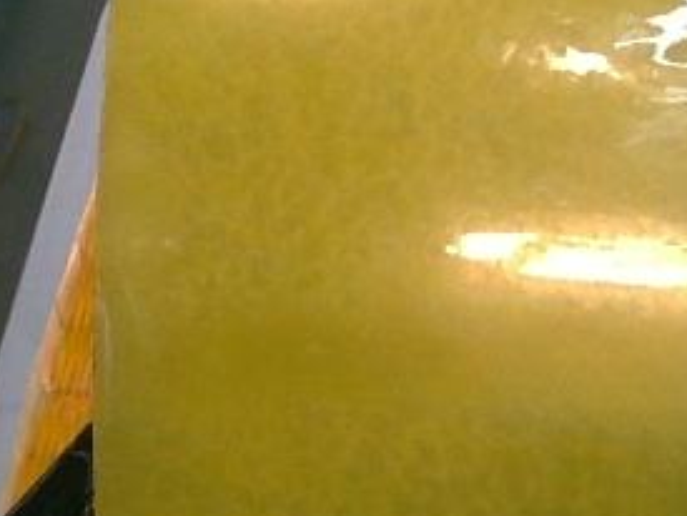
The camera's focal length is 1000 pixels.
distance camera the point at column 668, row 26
roughly 7.7 cm

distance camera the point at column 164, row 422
roughly 7.1 cm

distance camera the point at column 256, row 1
roughly 7.4 cm

